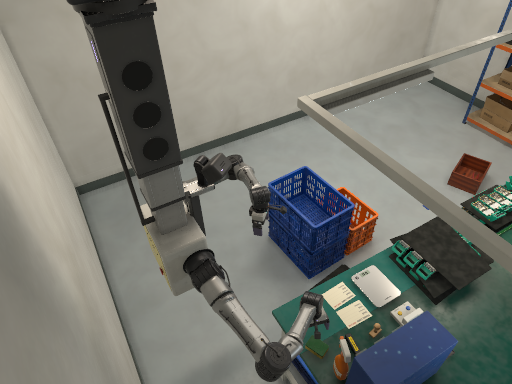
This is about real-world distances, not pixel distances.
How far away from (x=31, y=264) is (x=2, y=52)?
1.868 metres

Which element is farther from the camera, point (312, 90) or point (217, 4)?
point (312, 90)

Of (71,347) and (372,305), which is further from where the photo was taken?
(372,305)

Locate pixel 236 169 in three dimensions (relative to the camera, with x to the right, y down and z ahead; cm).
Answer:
(-9.1, -10.5, 179.7)

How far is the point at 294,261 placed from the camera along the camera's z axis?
3.092m

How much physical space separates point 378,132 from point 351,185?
1.005 meters

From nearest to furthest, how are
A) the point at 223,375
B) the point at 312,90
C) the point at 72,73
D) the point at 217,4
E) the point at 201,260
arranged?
1. the point at 201,260
2. the point at 223,375
3. the point at 72,73
4. the point at 217,4
5. the point at 312,90

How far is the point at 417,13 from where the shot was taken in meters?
4.658

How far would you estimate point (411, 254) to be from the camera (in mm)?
2132

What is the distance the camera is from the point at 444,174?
3.859 m

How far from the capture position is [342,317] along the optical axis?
6.401 feet

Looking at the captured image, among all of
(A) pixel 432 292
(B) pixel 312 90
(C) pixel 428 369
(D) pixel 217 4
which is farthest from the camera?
(B) pixel 312 90

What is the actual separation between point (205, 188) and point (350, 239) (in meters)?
1.868

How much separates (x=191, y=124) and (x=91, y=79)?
3.484 ft

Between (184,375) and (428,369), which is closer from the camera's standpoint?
(428,369)

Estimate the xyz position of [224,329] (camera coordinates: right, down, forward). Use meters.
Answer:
(-0.222, 0.967, 2.720)

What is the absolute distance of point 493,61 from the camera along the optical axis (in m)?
4.393

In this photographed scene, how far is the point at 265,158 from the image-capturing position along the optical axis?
4126 millimetres

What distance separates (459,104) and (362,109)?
3.987ft

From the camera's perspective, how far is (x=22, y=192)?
117.0 centimetres

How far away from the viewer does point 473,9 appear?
4.379 meters

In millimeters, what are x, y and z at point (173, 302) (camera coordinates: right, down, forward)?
(-616, 825, 2888)

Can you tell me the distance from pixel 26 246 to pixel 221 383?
1883mm
